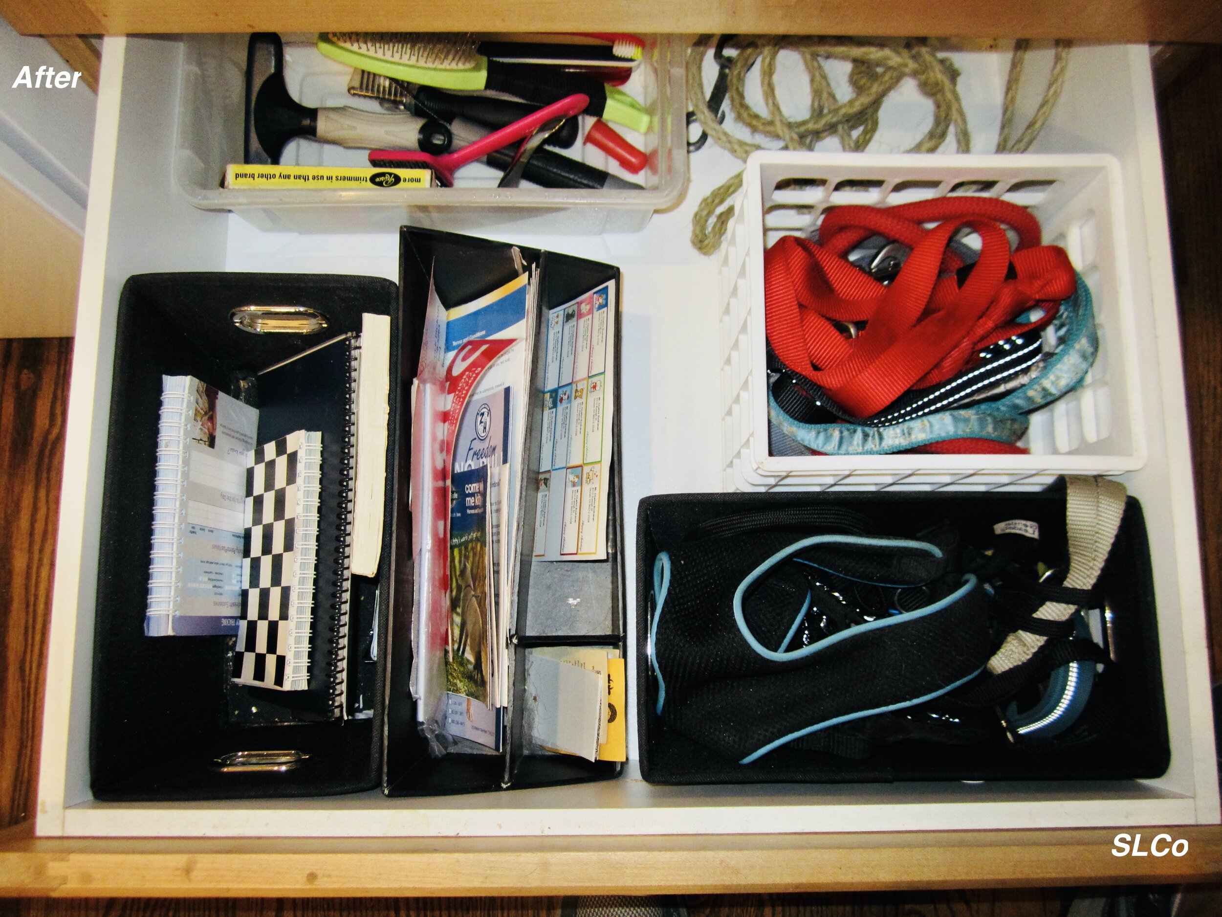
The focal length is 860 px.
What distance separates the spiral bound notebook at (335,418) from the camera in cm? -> Roughly 49.3 centimetres.
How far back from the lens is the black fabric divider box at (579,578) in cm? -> About 49.8 centimetres.
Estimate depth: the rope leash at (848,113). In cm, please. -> About 53.6 centimetres from the camera.
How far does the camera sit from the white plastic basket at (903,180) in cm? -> I'd estimate 48.6 centimetres.
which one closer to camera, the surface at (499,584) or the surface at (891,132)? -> That would be the surface at (499,584).
